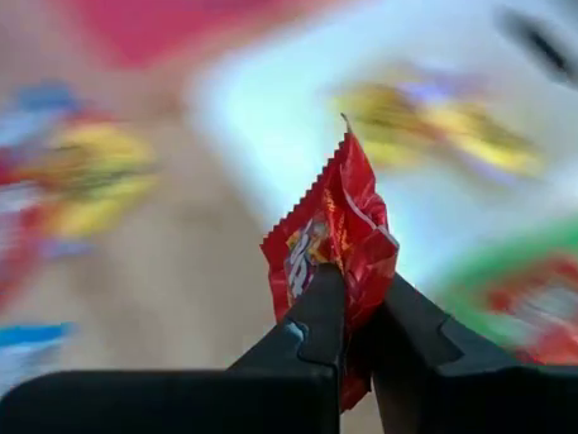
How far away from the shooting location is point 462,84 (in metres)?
0.283

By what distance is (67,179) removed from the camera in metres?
0.248

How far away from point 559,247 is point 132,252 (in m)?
0.243

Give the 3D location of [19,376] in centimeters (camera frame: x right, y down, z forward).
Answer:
(-13.9, 8.3, 22.3)

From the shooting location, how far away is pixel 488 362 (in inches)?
2.24

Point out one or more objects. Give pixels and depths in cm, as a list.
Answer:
- red packet [334,248]: 11.6 cm

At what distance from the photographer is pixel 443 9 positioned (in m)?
0.313

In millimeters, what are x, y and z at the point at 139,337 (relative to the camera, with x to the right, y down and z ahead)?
(-82, 66, 233)

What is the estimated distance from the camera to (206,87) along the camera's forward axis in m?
0.287

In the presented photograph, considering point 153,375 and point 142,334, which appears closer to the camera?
point 153,375

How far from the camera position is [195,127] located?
10.90 inches

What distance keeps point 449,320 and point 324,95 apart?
0.236m

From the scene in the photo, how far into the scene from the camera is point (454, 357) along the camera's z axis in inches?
2.31

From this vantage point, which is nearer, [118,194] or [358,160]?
[358,160]

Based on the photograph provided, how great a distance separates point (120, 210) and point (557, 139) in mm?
291

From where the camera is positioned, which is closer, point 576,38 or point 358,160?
point 358,160

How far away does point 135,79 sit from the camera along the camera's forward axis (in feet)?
0.947

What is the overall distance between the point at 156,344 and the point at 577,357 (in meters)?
0.223
